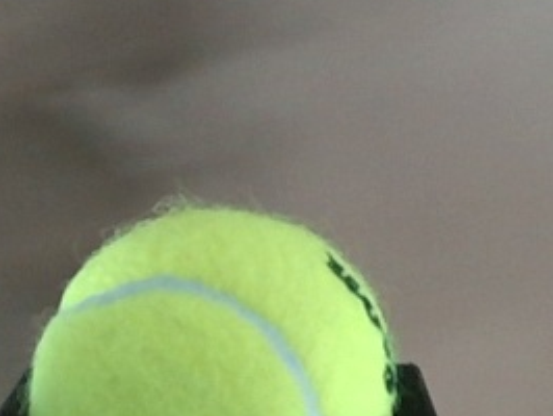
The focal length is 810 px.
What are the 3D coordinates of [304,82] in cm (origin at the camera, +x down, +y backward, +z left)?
(-6.3, -39.9, -1.4)

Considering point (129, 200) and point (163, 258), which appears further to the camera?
point (129, 200)

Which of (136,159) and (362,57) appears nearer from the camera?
(362,57)

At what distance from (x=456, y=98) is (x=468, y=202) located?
58mm

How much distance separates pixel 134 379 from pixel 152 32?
0.982ft

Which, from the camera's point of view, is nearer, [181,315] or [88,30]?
[181,315]

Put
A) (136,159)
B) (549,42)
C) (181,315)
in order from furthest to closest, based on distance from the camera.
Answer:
(136,159) → (549,42) → (181,315)

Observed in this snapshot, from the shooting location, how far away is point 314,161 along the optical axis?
1.379 ft

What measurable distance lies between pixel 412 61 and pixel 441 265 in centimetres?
11.7

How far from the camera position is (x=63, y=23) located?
404 mm

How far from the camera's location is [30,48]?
41.4 cm

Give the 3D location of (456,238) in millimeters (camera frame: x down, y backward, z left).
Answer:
(15, -430, -95)

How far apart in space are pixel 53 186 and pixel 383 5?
0.21m

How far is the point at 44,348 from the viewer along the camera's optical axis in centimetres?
13.5

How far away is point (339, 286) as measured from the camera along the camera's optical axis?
14.1cm

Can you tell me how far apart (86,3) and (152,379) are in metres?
0.31

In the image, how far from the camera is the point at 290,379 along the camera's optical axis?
12.6 cm

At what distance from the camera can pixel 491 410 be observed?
48.2 cm

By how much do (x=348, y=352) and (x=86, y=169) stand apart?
33.5cm

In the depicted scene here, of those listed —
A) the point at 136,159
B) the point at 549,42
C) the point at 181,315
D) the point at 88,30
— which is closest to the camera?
the point at 181,315

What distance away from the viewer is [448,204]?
42.1 cm

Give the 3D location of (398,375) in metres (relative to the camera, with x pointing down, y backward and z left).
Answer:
(0.029, -0.149, -0.022)

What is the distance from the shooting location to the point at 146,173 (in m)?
0.44
